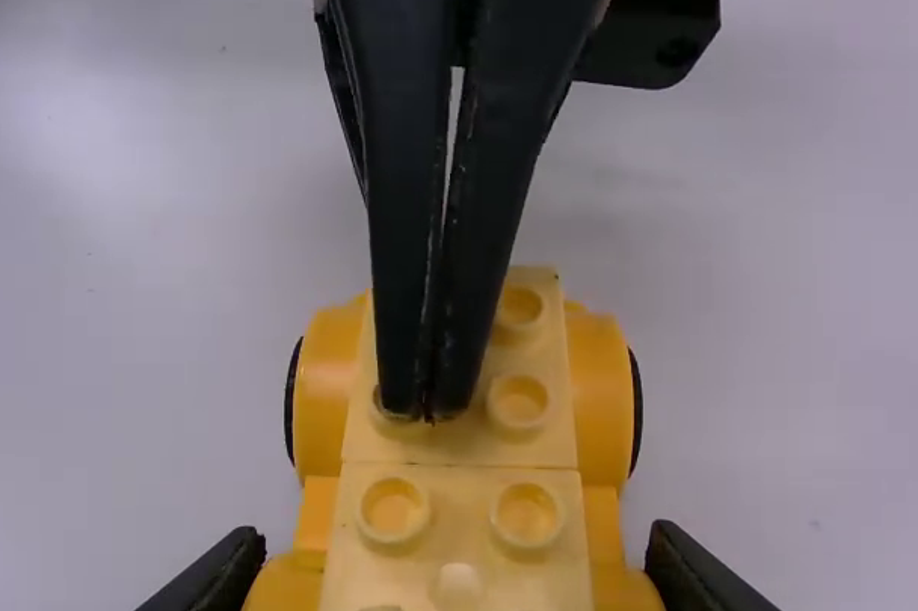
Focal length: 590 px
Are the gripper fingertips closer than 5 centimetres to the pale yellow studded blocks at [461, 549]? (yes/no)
Yes.
